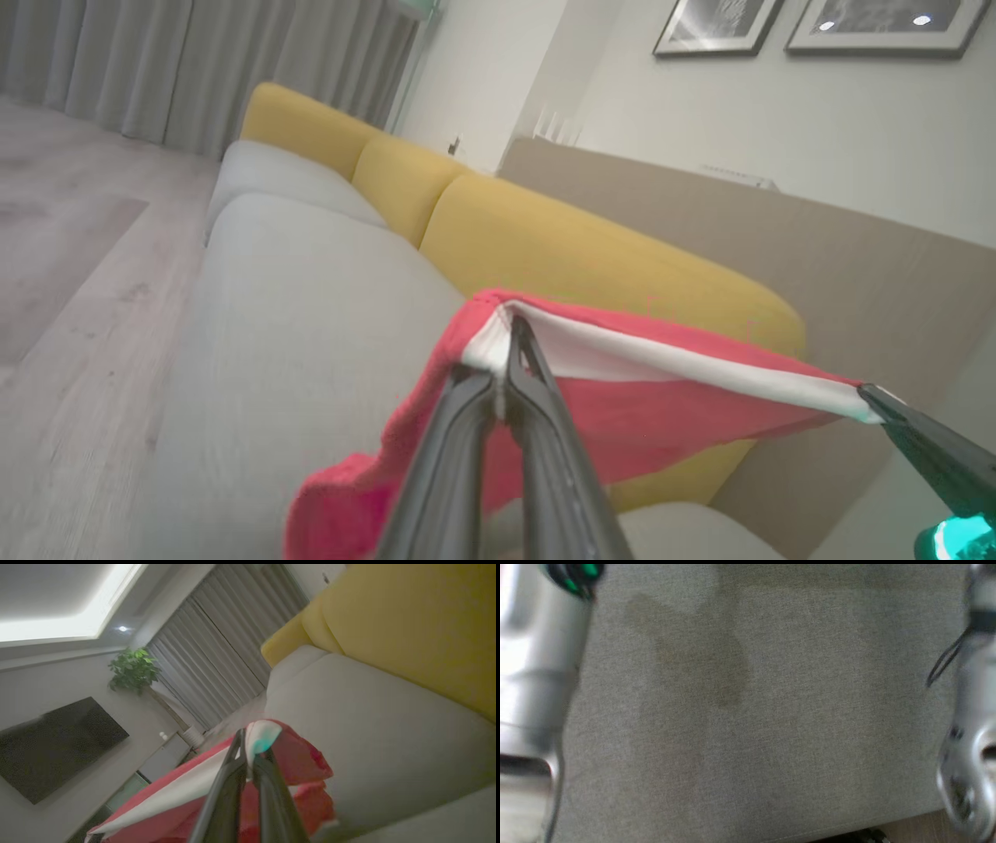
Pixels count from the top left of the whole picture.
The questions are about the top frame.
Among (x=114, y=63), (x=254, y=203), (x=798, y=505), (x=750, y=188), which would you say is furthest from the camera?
(x=114, y=63)

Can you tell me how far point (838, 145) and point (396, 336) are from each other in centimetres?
122.3

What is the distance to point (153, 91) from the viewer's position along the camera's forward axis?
2371 mm

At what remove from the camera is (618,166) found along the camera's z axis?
3.919ft

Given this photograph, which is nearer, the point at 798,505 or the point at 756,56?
the point at 798,505

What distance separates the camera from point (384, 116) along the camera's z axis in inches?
126.54

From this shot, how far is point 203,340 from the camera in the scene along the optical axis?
48.5 centimetres

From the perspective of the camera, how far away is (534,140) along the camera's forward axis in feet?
5.134

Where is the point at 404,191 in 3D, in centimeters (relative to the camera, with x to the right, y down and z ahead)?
(-41.3, -45.9, 164.7)

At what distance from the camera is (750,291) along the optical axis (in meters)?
0.626

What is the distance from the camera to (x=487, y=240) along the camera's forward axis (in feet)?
3.640

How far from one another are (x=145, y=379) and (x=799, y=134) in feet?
5.743

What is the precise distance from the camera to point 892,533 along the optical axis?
0.594 meters

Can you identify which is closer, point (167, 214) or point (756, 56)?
point (756, 56)

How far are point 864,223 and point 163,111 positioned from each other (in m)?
3.590

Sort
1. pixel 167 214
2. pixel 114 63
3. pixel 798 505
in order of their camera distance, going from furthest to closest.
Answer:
pixel 114 63, pixel 167 214, pixel 798 505

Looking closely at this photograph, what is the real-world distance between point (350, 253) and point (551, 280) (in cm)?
48.5

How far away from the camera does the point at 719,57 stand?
1.288m

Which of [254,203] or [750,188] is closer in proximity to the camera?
[750,188]

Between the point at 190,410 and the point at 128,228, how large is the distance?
140.6 centimetres

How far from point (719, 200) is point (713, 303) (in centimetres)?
43.9

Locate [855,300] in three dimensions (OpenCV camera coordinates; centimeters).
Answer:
(66.1, 0.6, 68.4)

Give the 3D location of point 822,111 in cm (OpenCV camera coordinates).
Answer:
(90.3, -52.1, 102.5)
